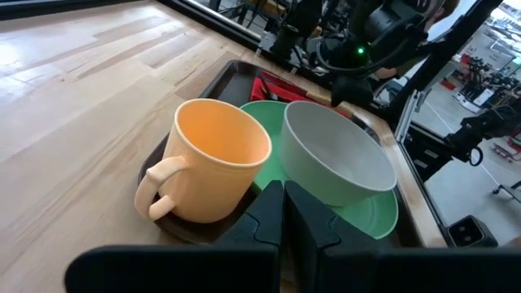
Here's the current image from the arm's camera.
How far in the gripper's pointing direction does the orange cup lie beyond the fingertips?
172 mm
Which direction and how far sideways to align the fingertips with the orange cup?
59 mm to the left
